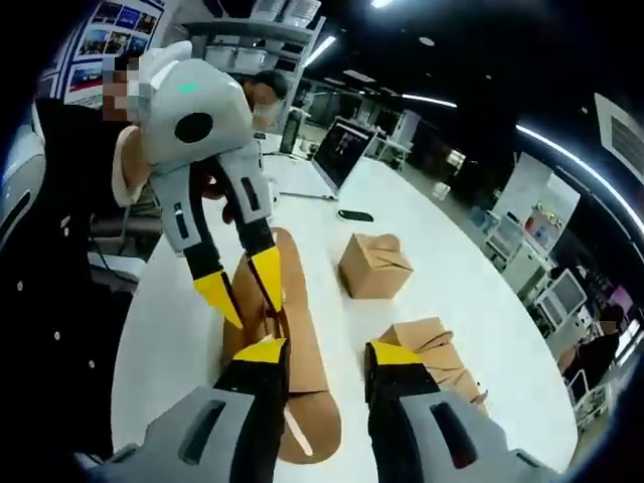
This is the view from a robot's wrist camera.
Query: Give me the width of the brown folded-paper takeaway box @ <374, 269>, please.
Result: Something like 14.0 cm.
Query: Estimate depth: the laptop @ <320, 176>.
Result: It's roughly 80.9 cm from the lens.
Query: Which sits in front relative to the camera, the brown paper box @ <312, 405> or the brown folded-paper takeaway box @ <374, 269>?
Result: The brown paper box is in front.
